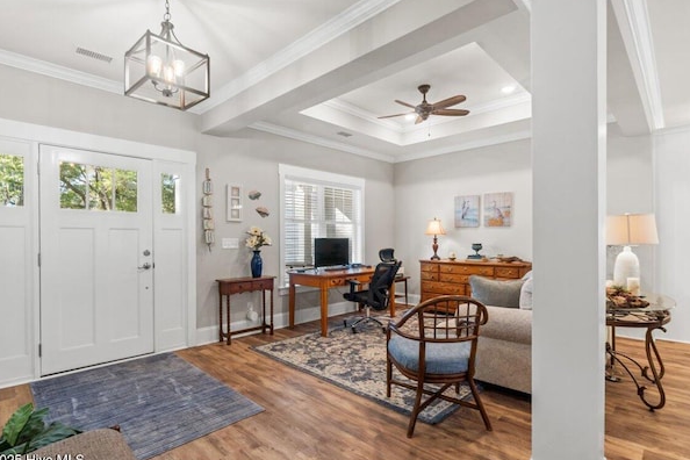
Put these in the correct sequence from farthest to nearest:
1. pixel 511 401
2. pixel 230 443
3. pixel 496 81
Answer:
1. pixel 496 81
2. pixel 511 401
3. pixel 230 443

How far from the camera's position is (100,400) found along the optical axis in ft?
9.34

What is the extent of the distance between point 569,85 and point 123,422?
3.40 meters

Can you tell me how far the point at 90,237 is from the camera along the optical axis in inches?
141

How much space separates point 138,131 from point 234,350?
2.62 metres

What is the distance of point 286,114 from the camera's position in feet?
14.9

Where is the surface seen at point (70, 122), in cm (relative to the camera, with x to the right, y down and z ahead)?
(-266, -104, 351)

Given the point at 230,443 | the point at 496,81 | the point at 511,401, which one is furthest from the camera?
the point at 496,81

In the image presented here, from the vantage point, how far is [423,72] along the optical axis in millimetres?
3890

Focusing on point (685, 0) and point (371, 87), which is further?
point (371, 87)

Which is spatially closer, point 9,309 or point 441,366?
point 441,366

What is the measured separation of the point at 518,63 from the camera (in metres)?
3.00

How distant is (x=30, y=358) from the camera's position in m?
3.26

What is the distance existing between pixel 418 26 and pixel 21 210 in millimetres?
3661

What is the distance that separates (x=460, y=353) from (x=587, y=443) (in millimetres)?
875

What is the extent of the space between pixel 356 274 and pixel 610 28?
142 inches

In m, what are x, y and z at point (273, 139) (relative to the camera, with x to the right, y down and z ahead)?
(-1.01, -1.28, 5.09)

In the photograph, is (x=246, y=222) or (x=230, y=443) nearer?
(x=230, y=443)

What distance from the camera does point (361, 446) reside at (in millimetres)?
2175

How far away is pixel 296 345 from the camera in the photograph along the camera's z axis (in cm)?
416

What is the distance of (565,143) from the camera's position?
1.68 meters

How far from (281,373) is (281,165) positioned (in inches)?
115

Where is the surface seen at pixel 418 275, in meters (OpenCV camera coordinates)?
(1.37, 0.85, 6.57)
